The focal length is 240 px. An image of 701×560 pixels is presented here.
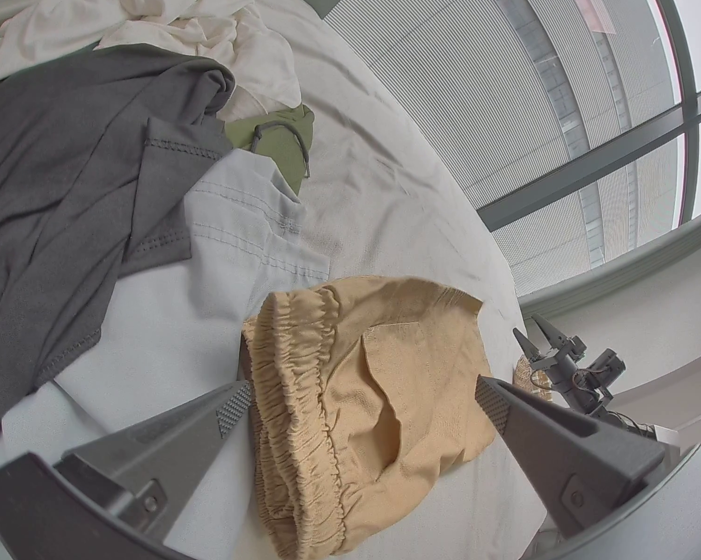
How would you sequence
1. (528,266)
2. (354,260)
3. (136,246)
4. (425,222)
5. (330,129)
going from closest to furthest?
(136,246), (354,260), (330,129), (425,222), (528,266)

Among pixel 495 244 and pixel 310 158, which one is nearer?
pixel 310 158

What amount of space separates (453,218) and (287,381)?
68.2 cm

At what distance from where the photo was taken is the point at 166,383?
0.285 ft

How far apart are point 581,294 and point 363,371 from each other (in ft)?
7.007

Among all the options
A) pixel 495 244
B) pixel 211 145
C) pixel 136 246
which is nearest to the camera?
pixel 136 246

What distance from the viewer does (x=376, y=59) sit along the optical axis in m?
0.787

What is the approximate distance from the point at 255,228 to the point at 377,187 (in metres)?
0.256

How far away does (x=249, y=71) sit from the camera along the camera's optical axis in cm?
16.0

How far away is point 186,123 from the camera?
112 millimetres

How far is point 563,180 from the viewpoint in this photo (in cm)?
98.2

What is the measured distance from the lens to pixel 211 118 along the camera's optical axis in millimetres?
134

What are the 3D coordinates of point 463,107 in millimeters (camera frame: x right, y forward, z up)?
(521, 891, 791)

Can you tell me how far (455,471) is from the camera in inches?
10.34

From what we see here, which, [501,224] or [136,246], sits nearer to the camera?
[136,246]

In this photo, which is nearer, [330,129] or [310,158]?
[310,158]

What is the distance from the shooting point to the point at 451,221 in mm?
611

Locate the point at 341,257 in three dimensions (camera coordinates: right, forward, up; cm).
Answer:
(-0.9, 24.3, 2.3)

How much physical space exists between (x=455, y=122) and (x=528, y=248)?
0.946 meters

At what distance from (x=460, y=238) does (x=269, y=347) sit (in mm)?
626

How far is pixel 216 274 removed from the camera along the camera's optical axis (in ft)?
0.394

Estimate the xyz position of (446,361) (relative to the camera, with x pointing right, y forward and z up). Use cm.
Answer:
(12.6, 30.2, -10.9)

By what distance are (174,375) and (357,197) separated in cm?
27.5
